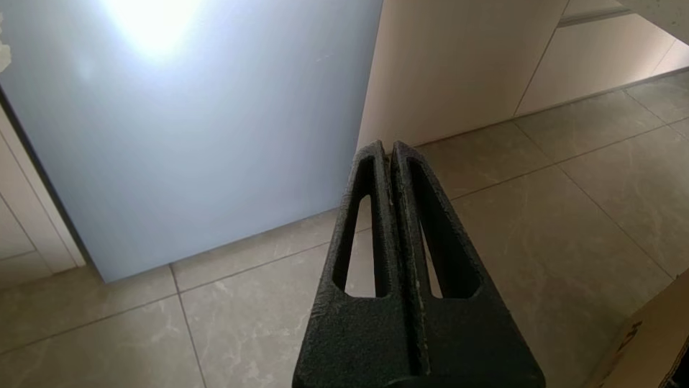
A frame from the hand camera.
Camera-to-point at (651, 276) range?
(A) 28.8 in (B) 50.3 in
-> B
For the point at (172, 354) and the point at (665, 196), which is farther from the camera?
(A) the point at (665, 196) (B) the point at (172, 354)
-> A
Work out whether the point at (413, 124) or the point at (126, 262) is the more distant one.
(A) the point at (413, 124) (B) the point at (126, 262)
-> A
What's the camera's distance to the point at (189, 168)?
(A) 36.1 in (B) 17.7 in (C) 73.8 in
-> A
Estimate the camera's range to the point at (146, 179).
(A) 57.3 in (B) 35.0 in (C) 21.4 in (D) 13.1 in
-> B
